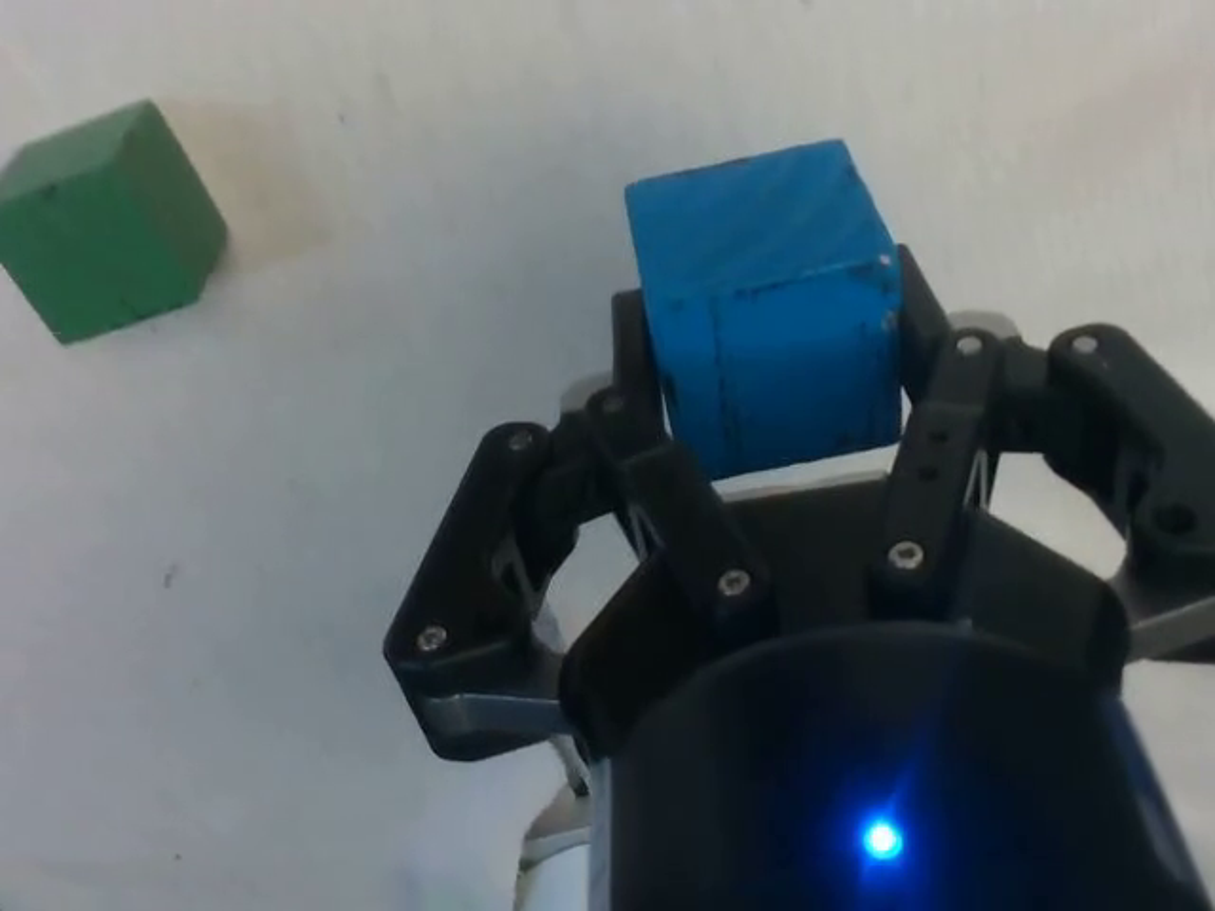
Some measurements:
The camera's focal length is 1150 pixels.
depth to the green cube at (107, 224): 34.4 cm
